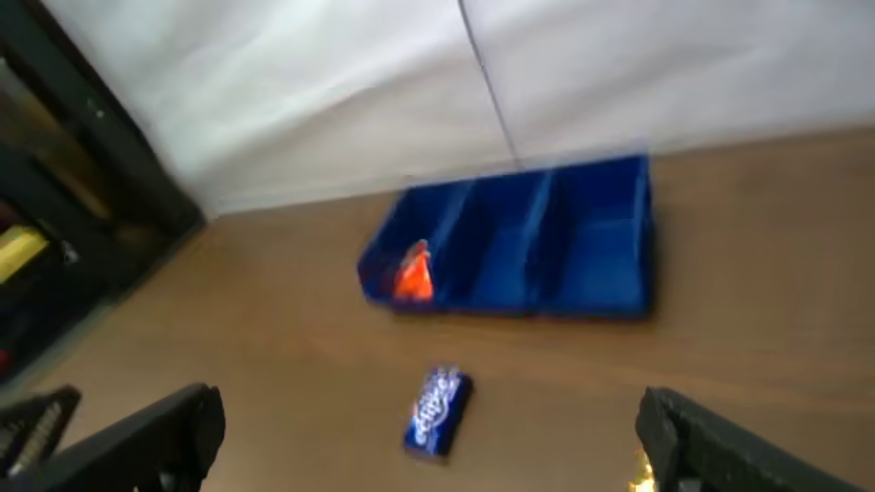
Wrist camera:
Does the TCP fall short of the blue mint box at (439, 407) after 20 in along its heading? Nope.
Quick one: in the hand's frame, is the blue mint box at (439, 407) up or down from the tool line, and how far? 8.9 in down.
